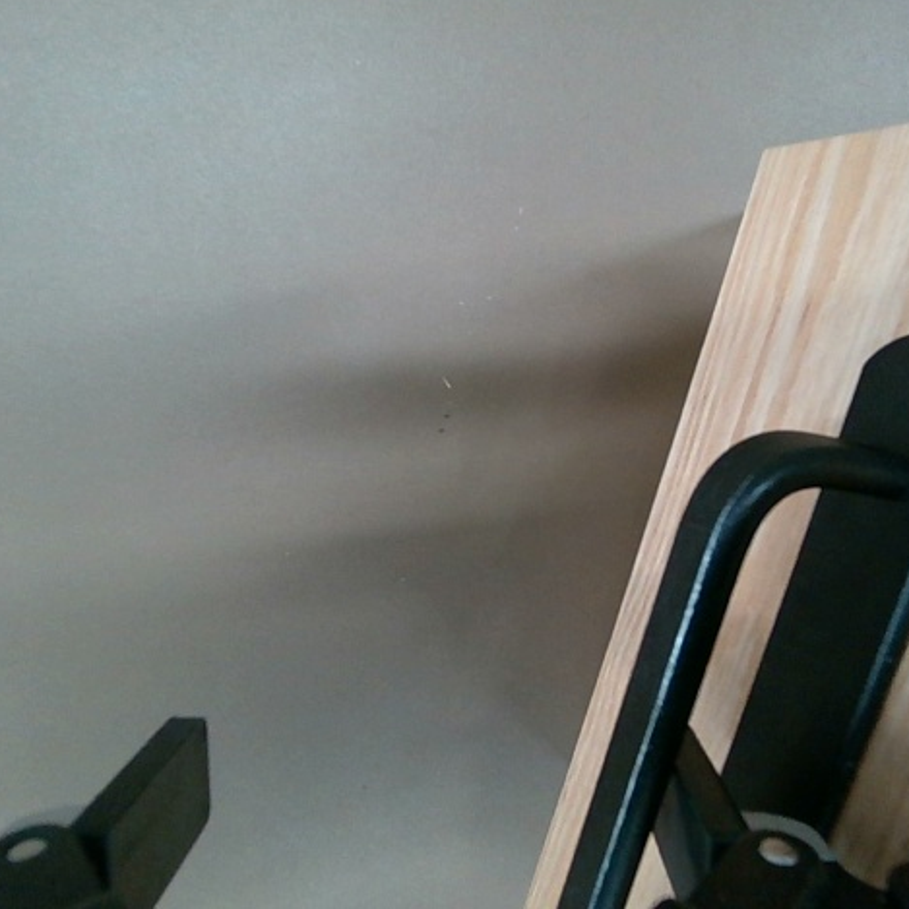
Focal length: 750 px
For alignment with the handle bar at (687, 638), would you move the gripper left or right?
Confirmed: right.
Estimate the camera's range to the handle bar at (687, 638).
I'd estimate 12.2 cm.
